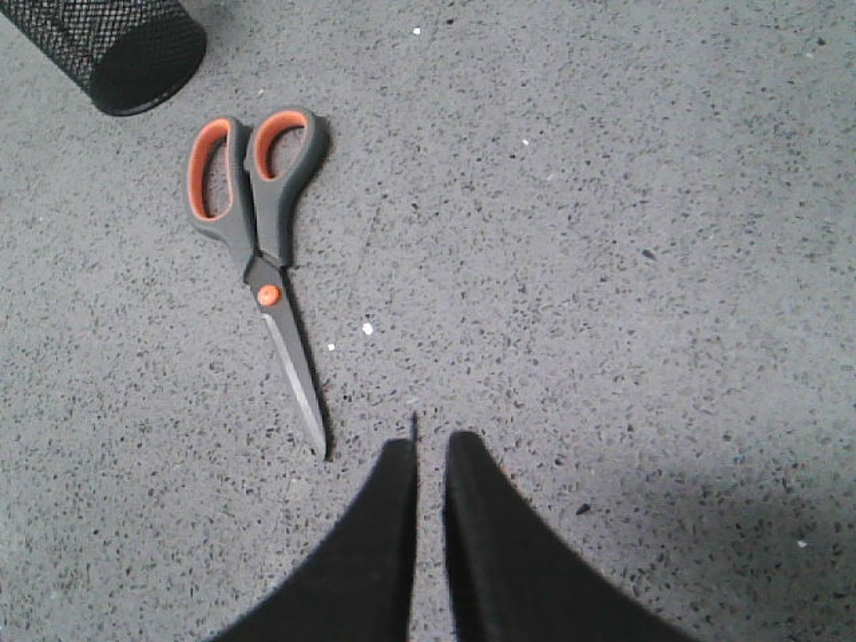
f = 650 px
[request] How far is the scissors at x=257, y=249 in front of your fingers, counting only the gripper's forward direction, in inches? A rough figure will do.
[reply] 8 inches
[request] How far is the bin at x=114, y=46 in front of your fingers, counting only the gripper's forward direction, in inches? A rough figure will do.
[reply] 12 inches
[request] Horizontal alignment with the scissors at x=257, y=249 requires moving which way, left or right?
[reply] left
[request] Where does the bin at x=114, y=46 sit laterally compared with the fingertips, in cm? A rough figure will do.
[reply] left 18 centimetres
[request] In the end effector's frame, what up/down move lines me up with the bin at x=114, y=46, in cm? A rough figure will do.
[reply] up 8 centimetres
